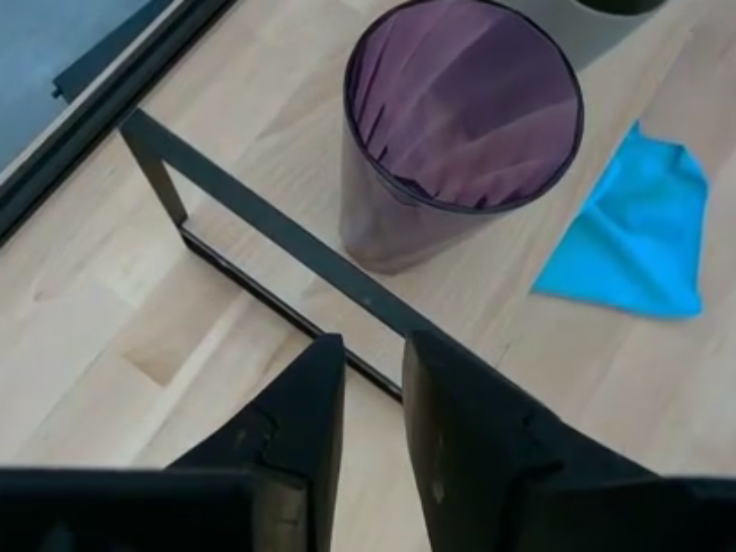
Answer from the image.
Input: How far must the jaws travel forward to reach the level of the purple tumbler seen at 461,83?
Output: 0.171 meters
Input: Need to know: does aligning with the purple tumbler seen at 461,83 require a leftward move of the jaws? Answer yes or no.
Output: no
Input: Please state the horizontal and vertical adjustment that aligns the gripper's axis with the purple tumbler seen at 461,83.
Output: 0.051 meters to the right; 0.042 meters up
